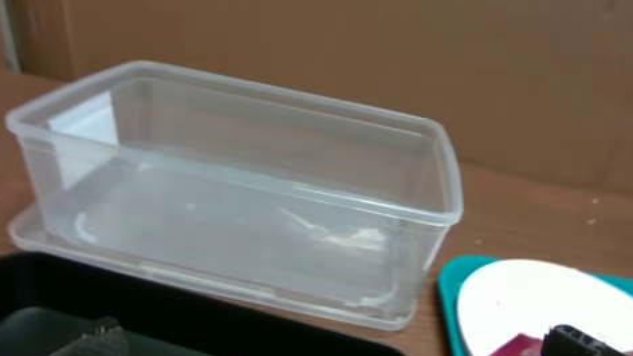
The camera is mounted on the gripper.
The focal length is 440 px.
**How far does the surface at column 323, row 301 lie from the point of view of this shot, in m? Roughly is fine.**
Approximately 0.33 m.

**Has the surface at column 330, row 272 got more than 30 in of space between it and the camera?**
no

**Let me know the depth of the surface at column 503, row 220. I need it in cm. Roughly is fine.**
It's 49 cm away.

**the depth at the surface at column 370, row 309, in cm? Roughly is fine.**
About 32 cm from the camera.

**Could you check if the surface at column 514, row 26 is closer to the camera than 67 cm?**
yes

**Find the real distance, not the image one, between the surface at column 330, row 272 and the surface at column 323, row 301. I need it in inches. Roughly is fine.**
About 1 in, straight-line.

